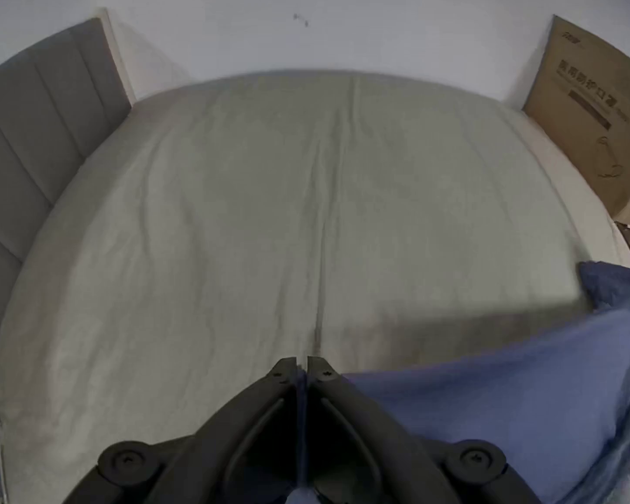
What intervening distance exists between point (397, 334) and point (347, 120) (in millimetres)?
386

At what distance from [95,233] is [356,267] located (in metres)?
0.38

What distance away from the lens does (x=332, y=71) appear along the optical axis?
24.58 inches

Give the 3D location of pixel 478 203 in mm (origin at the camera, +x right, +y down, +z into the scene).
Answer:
(249, -75, 322)

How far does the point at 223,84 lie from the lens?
57.0cm

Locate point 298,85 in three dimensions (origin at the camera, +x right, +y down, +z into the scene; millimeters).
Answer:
(-37, -421, 538)

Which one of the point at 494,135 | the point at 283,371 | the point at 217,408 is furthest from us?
the point at 494,135

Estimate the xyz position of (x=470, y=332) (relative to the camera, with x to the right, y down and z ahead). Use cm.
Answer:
(16.3, 8.2, 21.9)

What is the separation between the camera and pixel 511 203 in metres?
0.33

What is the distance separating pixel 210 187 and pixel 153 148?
21.2 centimetres

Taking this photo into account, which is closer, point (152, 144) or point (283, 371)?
point (283, 371)

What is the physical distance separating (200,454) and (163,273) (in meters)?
0.25

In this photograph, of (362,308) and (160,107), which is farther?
(160,107)

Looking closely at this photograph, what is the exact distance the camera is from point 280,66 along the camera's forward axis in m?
0.63

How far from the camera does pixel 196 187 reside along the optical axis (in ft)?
1.05

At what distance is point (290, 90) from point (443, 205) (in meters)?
0.45

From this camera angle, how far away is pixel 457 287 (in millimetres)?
246

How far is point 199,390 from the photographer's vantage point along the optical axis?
0.604ft

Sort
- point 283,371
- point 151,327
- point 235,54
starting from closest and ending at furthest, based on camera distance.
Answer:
1. point 283,371
2. point 151,327
3. point 235,54

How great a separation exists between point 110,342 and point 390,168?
43.2cm

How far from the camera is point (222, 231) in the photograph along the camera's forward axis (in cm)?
27.9

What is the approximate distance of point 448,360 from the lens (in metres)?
0.20

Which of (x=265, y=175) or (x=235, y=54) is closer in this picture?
(x=265, y=175)
